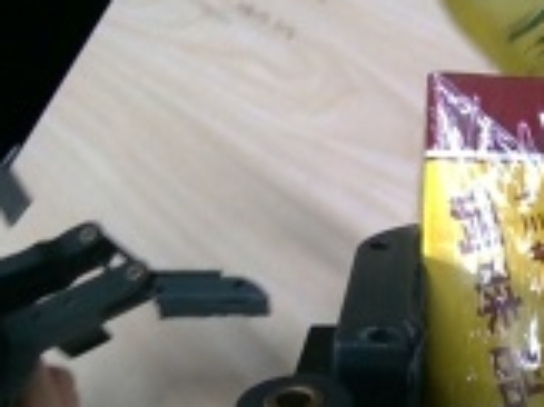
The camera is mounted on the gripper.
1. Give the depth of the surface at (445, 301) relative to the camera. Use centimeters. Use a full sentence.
The distance between the lens and the surface at (445, 301) is 9 cm.
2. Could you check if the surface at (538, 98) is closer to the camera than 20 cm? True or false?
True
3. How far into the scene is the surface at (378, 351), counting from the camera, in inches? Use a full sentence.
From the lens, the surface at (378, 351) is about 3 in away.
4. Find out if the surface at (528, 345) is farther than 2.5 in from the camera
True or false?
True
